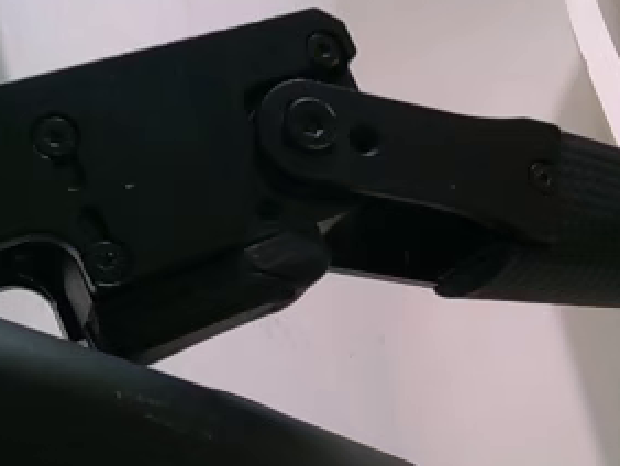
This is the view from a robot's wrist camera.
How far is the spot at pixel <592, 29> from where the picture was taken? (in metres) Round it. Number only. 0.92
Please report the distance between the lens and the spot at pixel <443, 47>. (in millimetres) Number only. 1216
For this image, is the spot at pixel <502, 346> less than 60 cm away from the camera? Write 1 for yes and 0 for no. 0
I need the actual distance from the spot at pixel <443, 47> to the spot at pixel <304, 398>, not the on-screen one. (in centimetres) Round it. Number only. 76
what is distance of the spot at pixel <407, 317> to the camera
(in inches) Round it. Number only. 34
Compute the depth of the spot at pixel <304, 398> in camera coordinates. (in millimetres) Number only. 577
